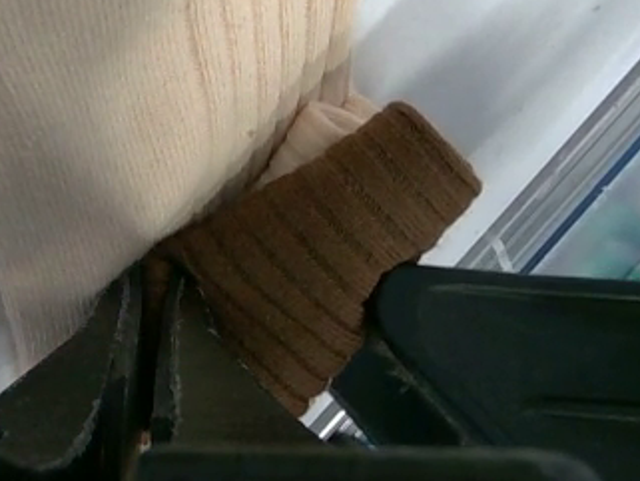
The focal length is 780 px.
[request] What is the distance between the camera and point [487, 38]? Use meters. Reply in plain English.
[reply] Seen from the camera, point [487, 38] lies at a depth of 0.204 meters.
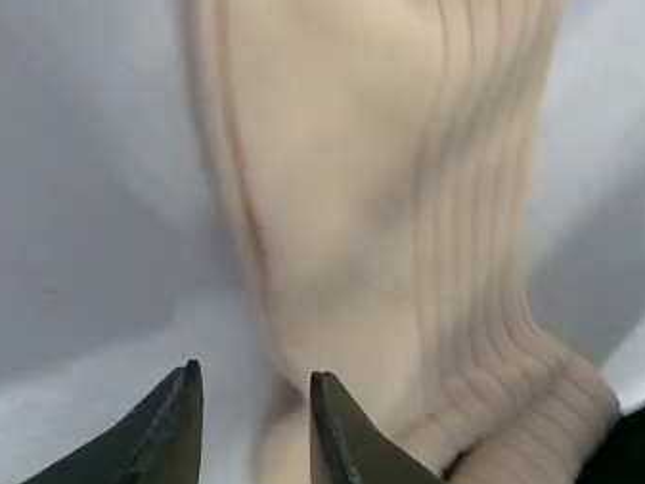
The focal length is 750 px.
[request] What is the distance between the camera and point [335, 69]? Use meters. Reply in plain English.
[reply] Seen from the camera, point [335, 69] lies at a depth of 0.150 meters.
